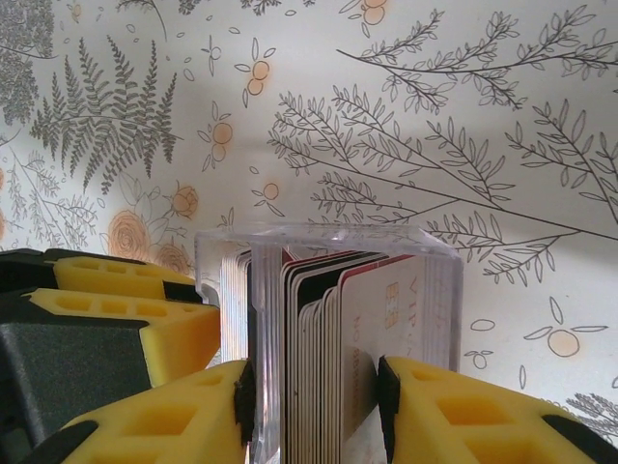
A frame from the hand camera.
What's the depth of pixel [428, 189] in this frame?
Somewhere near 0.147 m.
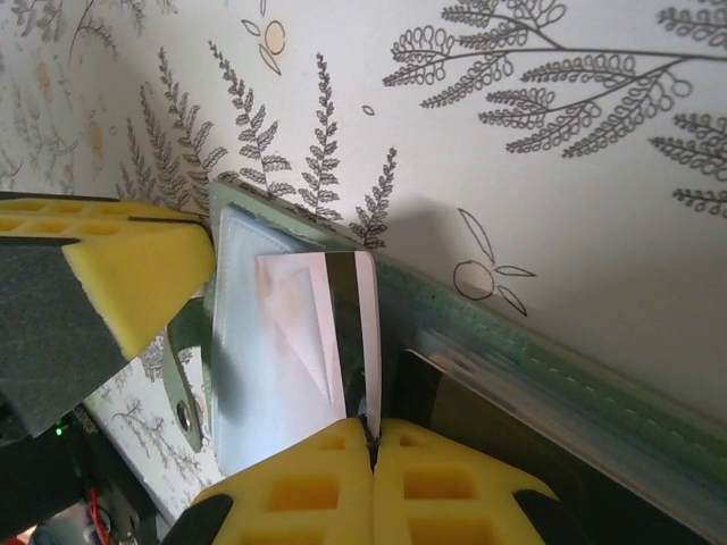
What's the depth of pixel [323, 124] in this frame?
Somewhere near 0.101 m.
